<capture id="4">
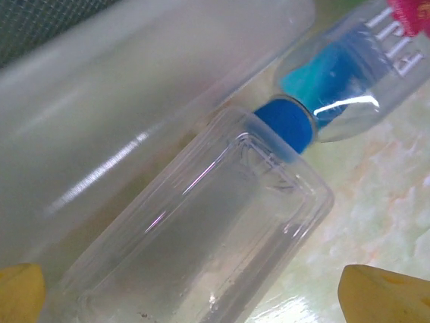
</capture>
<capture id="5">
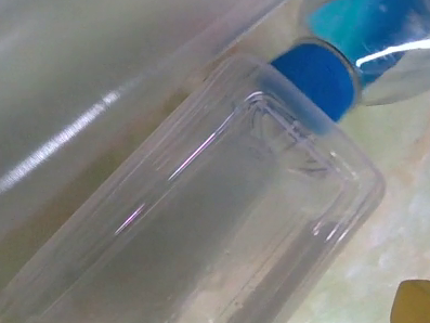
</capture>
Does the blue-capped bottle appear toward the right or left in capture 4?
right
